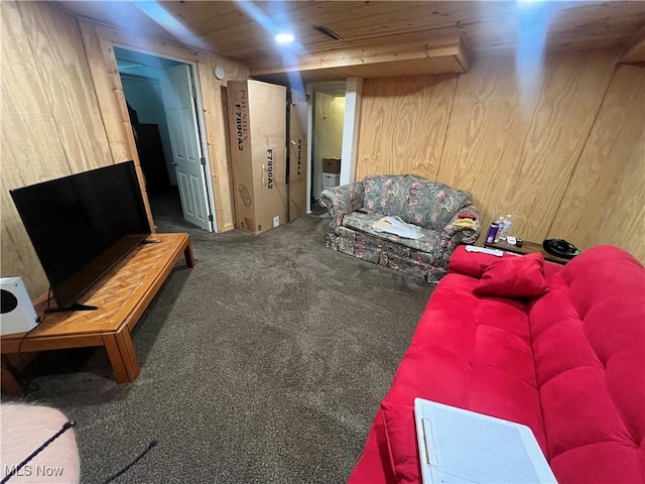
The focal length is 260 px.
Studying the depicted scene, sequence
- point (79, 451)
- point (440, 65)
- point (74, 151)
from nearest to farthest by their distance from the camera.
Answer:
point (79, 451) → point (74, 151) → point (440, 65)

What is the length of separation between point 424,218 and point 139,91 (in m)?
5.83

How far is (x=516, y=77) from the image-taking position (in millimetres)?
2531

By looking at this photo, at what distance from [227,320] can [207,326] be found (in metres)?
0.15

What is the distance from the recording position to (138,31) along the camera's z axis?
2354 millimetres

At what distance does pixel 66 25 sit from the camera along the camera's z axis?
1932 mm

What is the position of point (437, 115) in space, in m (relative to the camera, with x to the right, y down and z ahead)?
(1.31, -1.44, 2.99)

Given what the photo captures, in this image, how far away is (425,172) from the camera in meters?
3.25

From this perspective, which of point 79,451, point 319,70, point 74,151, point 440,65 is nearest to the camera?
point 79,451

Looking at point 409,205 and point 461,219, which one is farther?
point 409,205

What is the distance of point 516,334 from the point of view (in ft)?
4.53

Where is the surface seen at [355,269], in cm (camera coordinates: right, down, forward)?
(35, 30, 283)

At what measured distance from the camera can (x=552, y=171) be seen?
259cm

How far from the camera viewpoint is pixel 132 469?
1.16 metres

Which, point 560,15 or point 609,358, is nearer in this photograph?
point 609,358

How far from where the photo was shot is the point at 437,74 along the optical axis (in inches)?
112

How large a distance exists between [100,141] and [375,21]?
244 cm

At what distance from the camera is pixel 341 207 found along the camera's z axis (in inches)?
122

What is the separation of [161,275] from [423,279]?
2.33 metres

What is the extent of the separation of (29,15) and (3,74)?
48 cm

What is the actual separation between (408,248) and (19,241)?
115 inches

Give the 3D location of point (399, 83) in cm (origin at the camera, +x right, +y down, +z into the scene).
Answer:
(91, -188, 312)

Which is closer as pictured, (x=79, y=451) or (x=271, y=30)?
(x=79, y=451)
